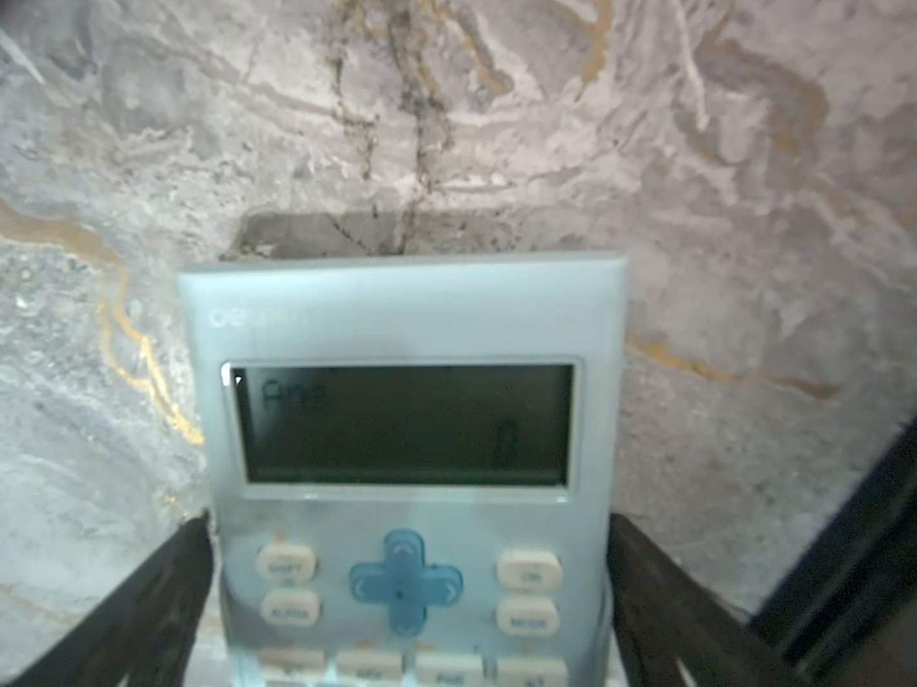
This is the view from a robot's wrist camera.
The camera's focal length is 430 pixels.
vertical error from the tool axis to the pale blue calculator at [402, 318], wrist view: Up 0.05 m
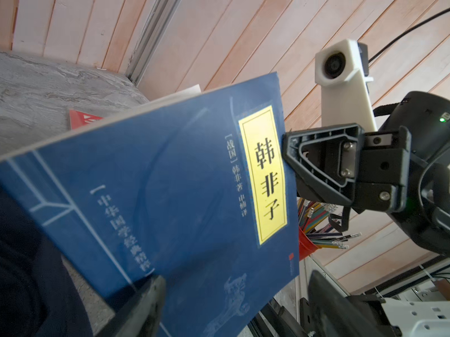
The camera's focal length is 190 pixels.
vertical error from the tool axis to the book at [146, 180], wrist view: Up 0.05 m
